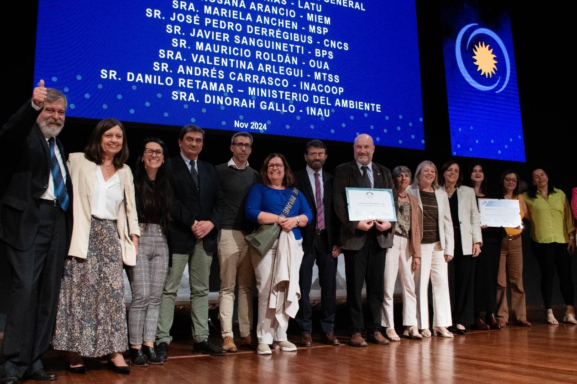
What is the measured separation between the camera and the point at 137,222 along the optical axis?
2.92 metres

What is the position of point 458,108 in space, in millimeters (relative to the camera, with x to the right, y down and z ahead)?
(1760, -864, 5536)

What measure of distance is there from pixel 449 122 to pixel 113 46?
10.8 feet

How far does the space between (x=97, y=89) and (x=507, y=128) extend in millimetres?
4134

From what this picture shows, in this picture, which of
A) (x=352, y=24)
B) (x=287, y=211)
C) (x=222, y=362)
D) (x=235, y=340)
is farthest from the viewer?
(x=352, y=24)

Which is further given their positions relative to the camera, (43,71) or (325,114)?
(325,114)

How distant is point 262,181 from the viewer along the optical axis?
3.56 meters

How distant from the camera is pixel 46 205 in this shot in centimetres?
255

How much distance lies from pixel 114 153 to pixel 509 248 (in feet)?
11.4

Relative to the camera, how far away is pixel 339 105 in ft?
15.6

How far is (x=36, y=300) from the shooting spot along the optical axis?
2.50 m

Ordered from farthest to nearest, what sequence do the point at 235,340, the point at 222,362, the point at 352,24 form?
1. the point at 352,24
2. the point at 235,340
3. the point at 222,362

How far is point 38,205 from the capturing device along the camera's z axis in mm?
2530

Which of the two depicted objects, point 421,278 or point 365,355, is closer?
point 365,355

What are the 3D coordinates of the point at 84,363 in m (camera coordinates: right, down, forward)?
(-1.11, 0.94, 2.96)

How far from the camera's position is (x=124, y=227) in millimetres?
2827

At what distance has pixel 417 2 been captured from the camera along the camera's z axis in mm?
5872

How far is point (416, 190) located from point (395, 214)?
1.61 feet

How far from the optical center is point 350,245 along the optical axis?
3697 mm

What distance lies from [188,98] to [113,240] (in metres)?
1.83

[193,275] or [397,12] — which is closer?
[193,275]

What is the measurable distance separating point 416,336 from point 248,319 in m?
1.26

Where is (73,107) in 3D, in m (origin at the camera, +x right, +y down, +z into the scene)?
(-1.57, -0.62, 3.99)
